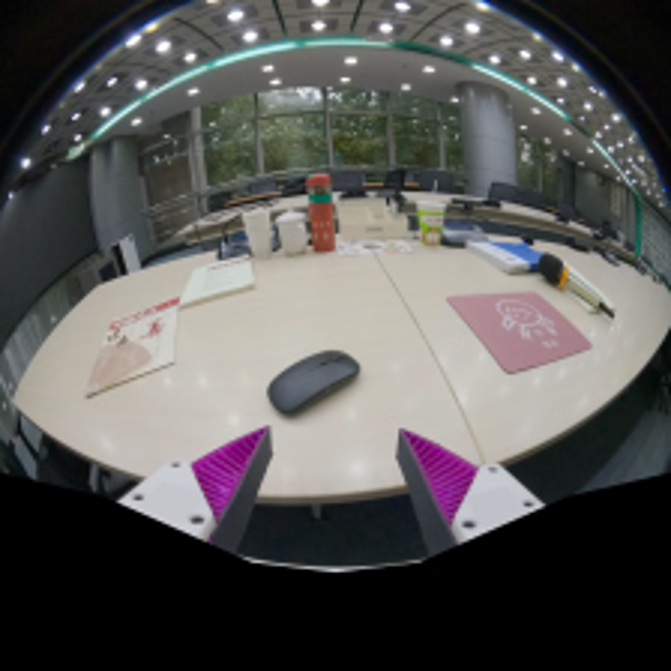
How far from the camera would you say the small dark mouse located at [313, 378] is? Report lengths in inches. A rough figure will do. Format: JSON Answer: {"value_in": 11}
